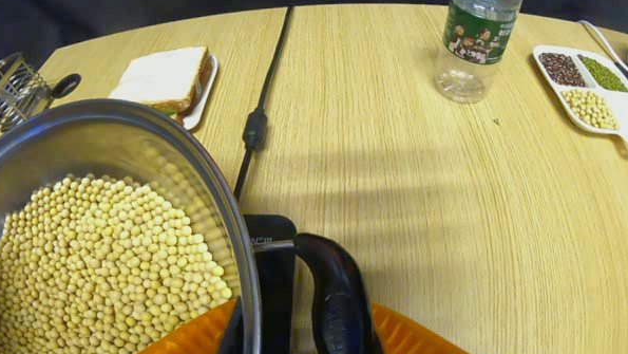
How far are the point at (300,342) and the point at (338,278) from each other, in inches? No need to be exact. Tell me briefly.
As the crow flies, the point at (300,342) to the point at (338,278) is 4 inches.

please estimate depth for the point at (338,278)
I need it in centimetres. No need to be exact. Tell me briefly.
Seen from the camera, the point at (338,278) lies at a depth of 12 centimetres.

